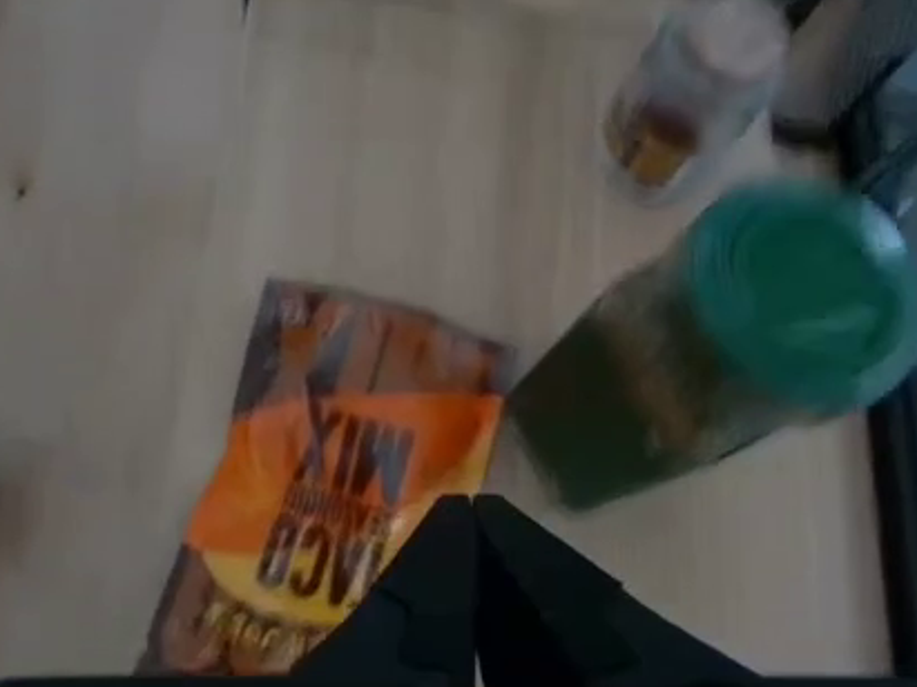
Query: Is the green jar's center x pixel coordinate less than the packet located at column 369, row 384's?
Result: no
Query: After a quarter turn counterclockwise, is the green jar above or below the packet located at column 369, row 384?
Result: above
